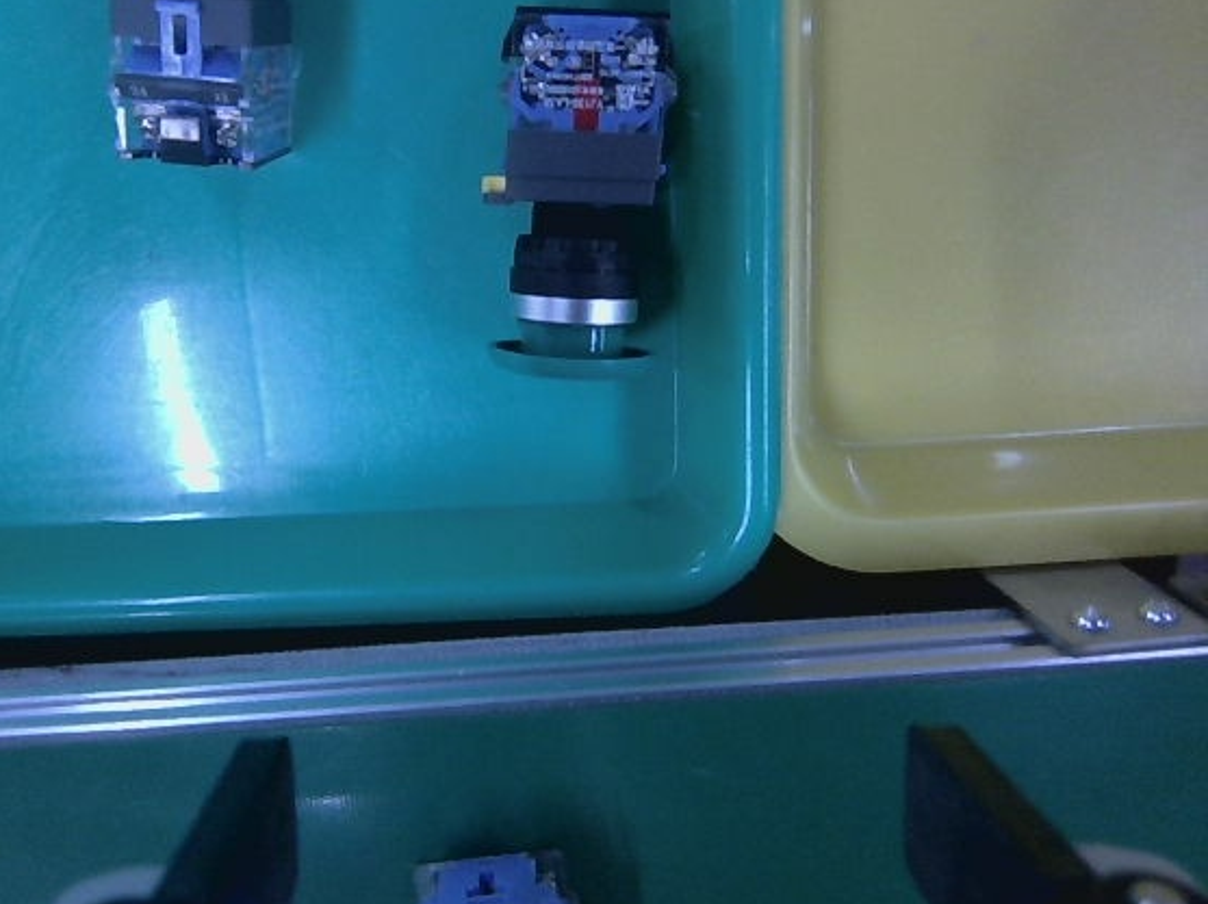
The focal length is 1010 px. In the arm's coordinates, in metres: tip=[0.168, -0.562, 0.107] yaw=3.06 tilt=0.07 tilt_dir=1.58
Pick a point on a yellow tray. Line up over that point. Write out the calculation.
Yellow tray: at (998, 395)
Going straight down, the gripper lands at: (566, 568)
Error right in the picture ≈ 0.114 m
Error up in the picture ≈ 0.034 m
Picture right, in the arm's axes = (cos(yaw), sin(yaw)) = (cos(3.06), sin(3.06)) = (-0.997, 0.082)
Picture up, in the arm's axes = (-sin(yaw), cos(yaw)) = (-0.082, -0.997)
Move = error right × picture right + error up × picture up = 0.114 × (-0.997, 0.082) + 0.034 × (-0.082, -0.997) = (-0.116, -0.025) m
Goal = tip + move = (0.168, -0.562) + (-0.116, -0.025) = (0.052, -0.587) m
Length of the move = √((-0.116)² + (-0.025)²) = 0.119 m
Lined up before moving (within 0.02 m)? 0.119 ≥ 0.02, so no
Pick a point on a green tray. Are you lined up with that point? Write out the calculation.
Green tray: at (96, 345)
Going straight down, the gripper lands at: (566, 568)
Error right in the picture ≈ -0.116 m
Error up in the picture ≈ 0.054 m
Picture right, in the arm's axes = (cos(yaw), sin(yaw)) = (cos(3.06), sin(3.06)) = (-0.997, 0.082)
Picture up, in the arm's axes = (-sin(yaw), cos(yaw)) = (-0.082, -0.997)
Move = error right × picture right + error up × picture up = -0.116 × (-0.997, 0.082) + 0.054 × (-0.082, -0.997) = (0.111, -0.063) m
Goal = tip + move = (0.168, -0.562) + (0.111, -0.063) = (0.279, -0.625) m
Length of the move = √(0.111² + (-0.063)²) = 0.128 m
Lined up (within 0.02 m)? 0.128 ≥ 0.02, so no
